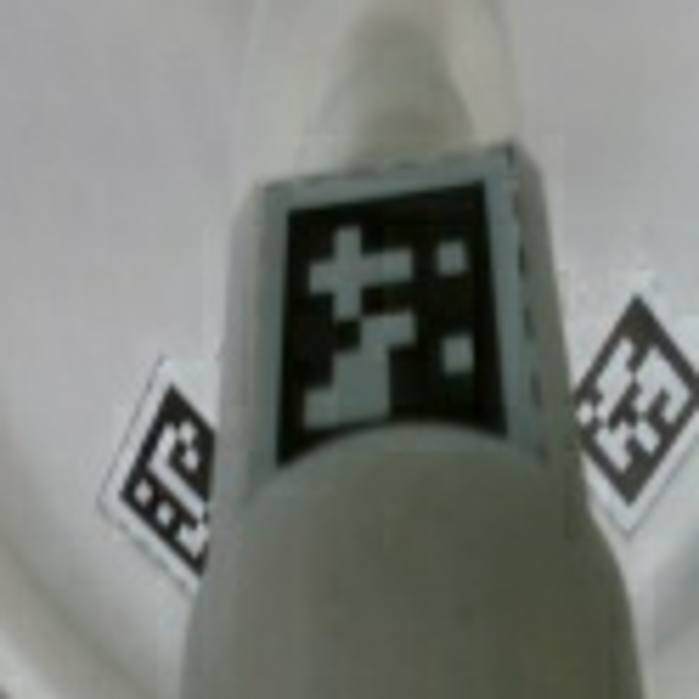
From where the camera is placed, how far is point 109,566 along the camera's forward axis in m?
0.181

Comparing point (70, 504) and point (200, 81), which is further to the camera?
point (70, 504)

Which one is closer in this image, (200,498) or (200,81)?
(200,81)

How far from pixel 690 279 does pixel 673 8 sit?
3.0 centimetres

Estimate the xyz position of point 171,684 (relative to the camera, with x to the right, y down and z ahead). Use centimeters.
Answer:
(-3.9, 4.1, 19.1)

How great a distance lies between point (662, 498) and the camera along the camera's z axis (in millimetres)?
178

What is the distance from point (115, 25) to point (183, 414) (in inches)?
1.73

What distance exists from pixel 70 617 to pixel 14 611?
11mm

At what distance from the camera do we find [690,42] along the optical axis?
151 millimetres

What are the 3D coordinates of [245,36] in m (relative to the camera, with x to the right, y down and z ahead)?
(-0.017, -0.029, 0.150)

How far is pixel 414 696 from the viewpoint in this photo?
6.7 centimetres

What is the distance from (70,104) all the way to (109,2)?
0.013 metres

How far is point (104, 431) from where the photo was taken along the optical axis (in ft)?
0.569

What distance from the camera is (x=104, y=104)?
6.07 inches

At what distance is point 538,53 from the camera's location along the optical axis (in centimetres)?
15.1

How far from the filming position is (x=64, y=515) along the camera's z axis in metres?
0.178

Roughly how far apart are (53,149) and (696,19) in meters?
0.110

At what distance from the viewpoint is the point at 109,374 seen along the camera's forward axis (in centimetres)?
17.0

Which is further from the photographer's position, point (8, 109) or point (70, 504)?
point (70, 504)

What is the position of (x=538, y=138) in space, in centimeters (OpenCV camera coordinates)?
(3.3, -2.1, 15.6)

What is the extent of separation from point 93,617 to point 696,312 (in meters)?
0.123
